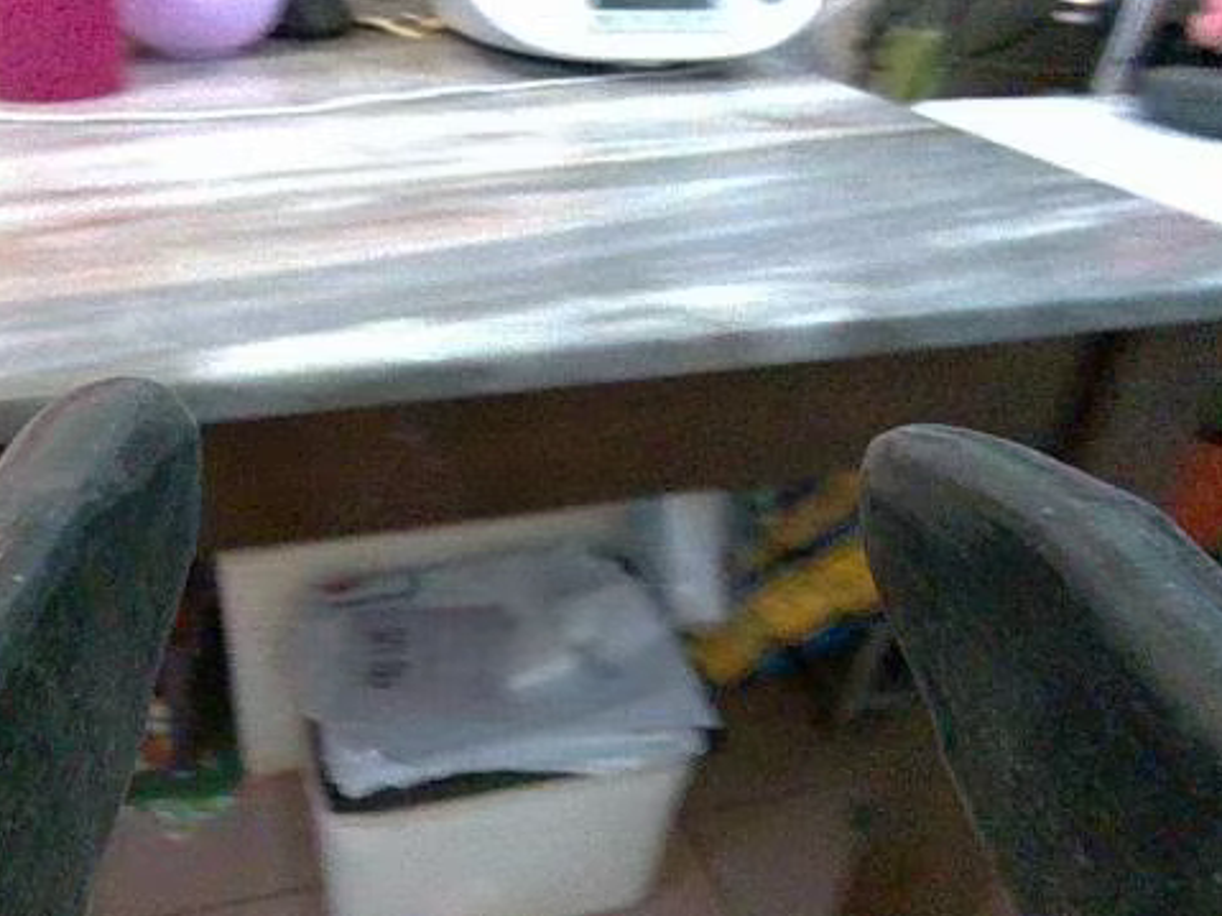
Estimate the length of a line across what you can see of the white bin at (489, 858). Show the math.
Actual size ≈ 28.8 cm
Opposite edges: (323, 861), (660, 856)
Size in pixels = √((660 - 323)² + (861 - 856)²) = 337 px
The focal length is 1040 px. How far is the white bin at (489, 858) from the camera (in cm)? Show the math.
Distance from the camera = focal length × actual size / size in pixels = 1040 × 28.8 / 337 = 88.9 cm
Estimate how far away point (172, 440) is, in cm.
9.1
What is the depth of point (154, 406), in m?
0.09
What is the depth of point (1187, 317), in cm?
39.6
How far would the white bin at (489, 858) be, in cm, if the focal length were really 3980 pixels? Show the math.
Distance from the camera = focal length × actual size / size in pixels = 3980 × 28.8 / 337 = 340.1 cm
